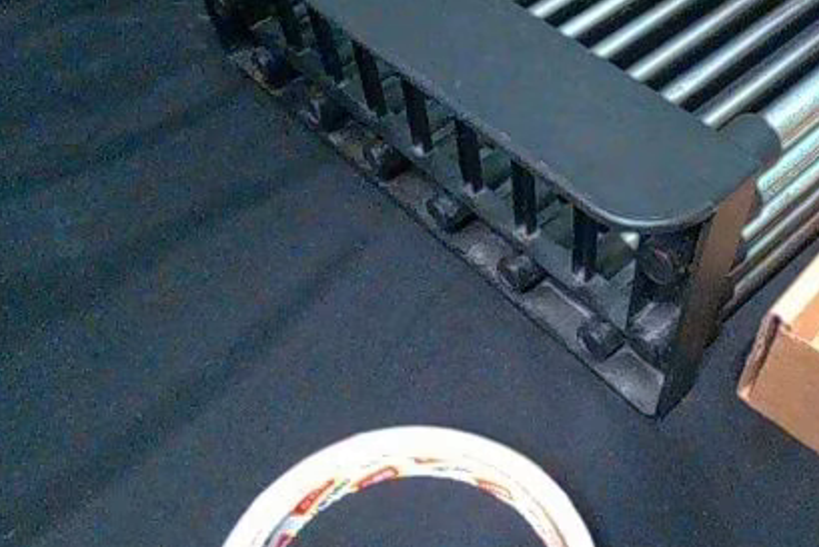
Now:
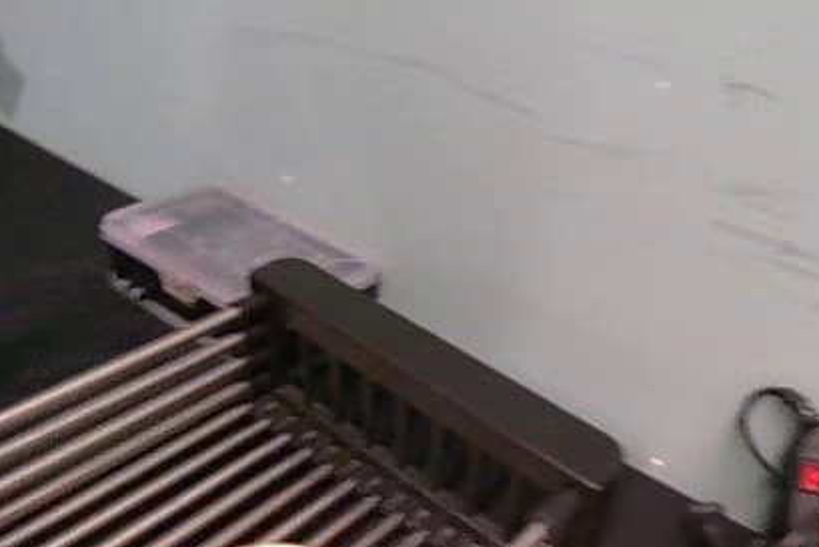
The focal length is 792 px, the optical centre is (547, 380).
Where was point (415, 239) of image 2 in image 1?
out of view
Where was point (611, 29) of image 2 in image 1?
out of view
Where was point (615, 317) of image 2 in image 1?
out of view
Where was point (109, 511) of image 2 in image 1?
out of view
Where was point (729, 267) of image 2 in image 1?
out of view
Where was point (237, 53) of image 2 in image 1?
out of view
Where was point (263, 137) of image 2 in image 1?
out of view
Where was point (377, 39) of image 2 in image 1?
out of view
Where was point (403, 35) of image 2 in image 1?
out of view
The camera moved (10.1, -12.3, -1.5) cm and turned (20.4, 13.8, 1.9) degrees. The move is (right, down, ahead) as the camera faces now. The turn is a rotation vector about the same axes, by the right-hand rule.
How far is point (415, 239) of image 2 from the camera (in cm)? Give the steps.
Same point in image 1: out of view, so can't triangulate
Depth by eye ≈ 47.3 cm
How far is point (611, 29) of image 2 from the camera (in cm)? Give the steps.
Same point in image 1: out of view, so can't triangulate
Depth by eye ≈ 34.3 cm
